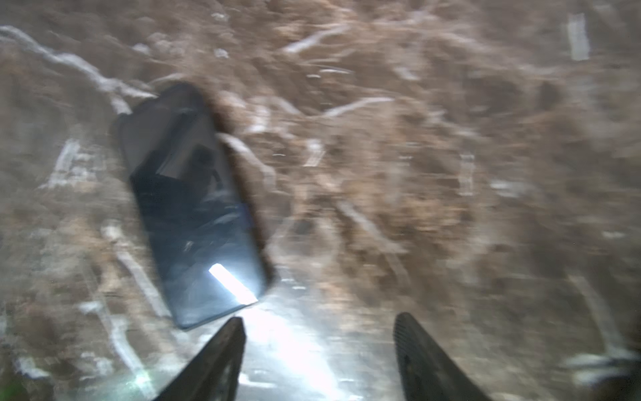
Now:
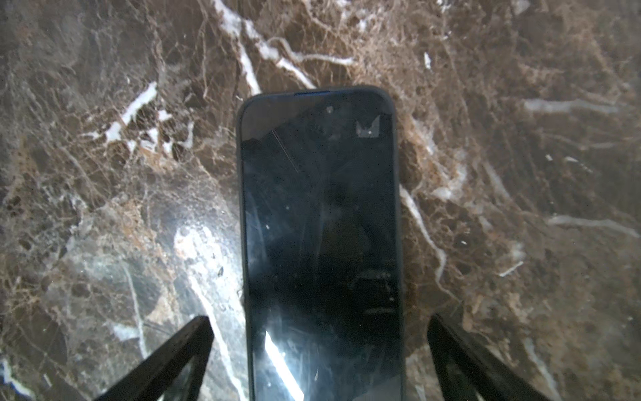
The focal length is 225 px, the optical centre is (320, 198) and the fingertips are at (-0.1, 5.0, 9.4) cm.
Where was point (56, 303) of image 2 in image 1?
[42, 305]
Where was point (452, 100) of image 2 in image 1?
[246, 69]
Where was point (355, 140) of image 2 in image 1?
[184, 118]
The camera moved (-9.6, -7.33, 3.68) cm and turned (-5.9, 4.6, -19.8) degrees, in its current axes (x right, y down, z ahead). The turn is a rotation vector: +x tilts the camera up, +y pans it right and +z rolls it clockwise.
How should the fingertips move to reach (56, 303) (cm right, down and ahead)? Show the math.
Match in image 1: (42, 305)
Lens distortion: small
Without the rotation = (42, 305) rotated by (5.9, -4.6, 19.8) degrees = (-20, 178)
Disparity in y = 178 - 303 = -125 px
Pixels from centre = 178 - 198 = -20 px
Depth = (focal length * move down - pixels from centre * move ahead) / disparity = (225 * (-7.33) - (-20) * 3.68) / (-125) = (-1649.25 - (-73.6)) / (-125) = -1575.65 / (-125) = 12.6 cm
Right of the camera: about -14.9 cm
Down from the camera: about 5.5 cm
Offset = (right, down, depth) - fingertips = (-14.9, 5.5, 12.6) - (-0.1, 5.0, 9.4) = (-14.8, 0.5, 3.2) cm
Is that point where the fingertips would close? no
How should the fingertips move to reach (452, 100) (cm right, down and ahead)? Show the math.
Match in image 1: (246, 69)
Lens distortion: small
Without the rotation = (246, 69) rotated by (5.9, -4.6, 19.8) degrees = (277, 10)
Disparity in x = 277 - 452 = -175 px
Pixels from centre = 277 - 320 = -43 px
Depth = (focal length * move right - pixels from centre * move ahead) / disparity = (225 * (-9.6) - (-43) * 3.68) / (-175) = (-2160 - (-158.24)) / (-175) = -2001.76 / (-175) = 11.4 cm
Right of the camera: about 6.7 cm
Down from the camera: about -4.7 cm
Offset = (right, down, depth) - fingertips = (6.7, -4.7, 11.4) - (-0.1, 5.0, 9.4) = (6.8, -9.7, 2.0) cm
Is that point where the fingertips would close? no
